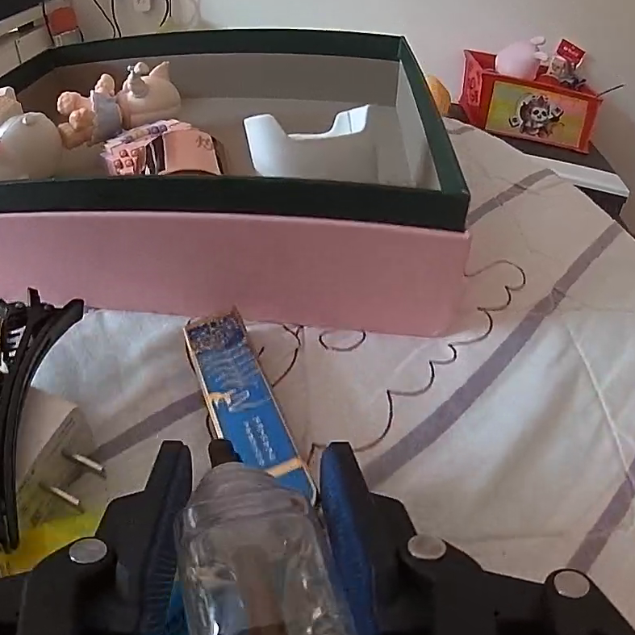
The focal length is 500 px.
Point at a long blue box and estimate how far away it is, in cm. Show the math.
Position in the image: (246, 403)
Edges: (210, 426), (274, 398)
Size in pixels = √((274 - 210)² + (426 - 398)²) = 70 px
Actual size ≈ 2.0 cm
Distance = focal length × actual size / size in pixels = 500 × 2.0 / 70 = 14.3 cm
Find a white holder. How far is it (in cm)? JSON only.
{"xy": [311, 144], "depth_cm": 17.5}
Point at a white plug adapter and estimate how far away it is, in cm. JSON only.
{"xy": [36, 435], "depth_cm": 13.1}
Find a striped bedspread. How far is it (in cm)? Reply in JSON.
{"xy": [545, 346], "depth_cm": 16.5}
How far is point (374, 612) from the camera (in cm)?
6.8
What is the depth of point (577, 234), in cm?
21.3
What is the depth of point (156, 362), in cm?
17.4
